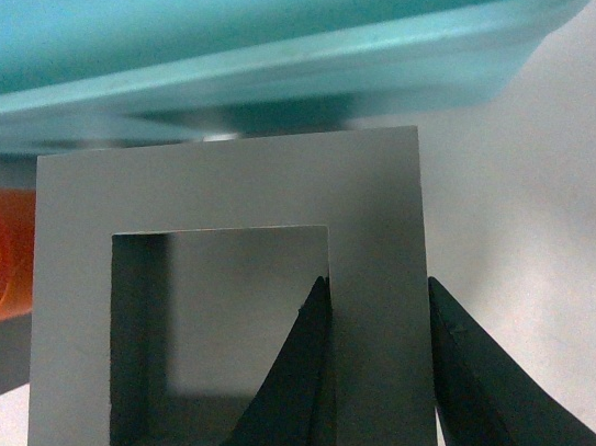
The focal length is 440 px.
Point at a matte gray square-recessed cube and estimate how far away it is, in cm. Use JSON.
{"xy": [166, 244], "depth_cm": 11.0}
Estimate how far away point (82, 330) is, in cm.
9.5
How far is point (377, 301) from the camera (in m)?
0.087
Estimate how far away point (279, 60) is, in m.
0.090
